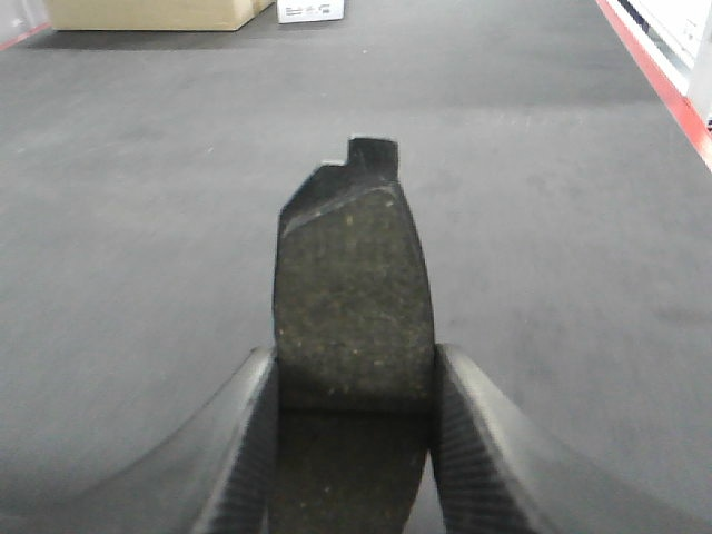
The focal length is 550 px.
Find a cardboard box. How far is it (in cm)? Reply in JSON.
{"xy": [220, 16], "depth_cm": 115.7}
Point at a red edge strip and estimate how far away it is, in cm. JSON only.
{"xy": [679, 105], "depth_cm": 74.9}
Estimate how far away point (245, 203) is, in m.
0.625
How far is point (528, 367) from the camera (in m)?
0.412
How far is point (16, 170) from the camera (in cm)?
72.7
